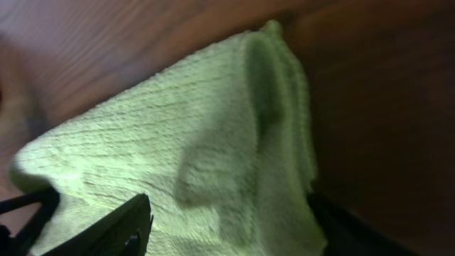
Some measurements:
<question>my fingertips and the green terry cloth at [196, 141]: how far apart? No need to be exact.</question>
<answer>0.04 m</answer>
